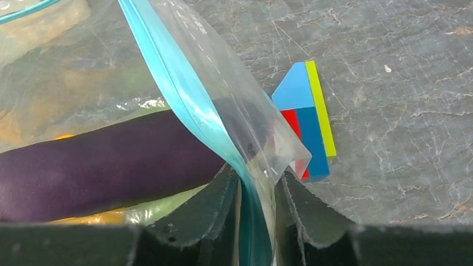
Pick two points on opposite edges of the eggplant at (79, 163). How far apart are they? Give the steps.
Actual size ≈ 4.2 cm
Endpoints: (72, 136), (92, 213)
Size in pixels = √((92 - 72)² + (213 - 136)²) = 80 px
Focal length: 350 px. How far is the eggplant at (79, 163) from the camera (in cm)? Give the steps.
Depth = focal length · actual size / size in pixels = 350 · 4.2 / 80 = 18.4 cm
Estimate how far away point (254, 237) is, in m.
0.12
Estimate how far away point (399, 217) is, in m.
0.32
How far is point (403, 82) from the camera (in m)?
0.38
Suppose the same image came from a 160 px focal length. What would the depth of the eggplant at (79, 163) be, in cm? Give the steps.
Depth = focal length · actual size / size in pixels = 160 · 4.2 / 80 = 8.4 cm
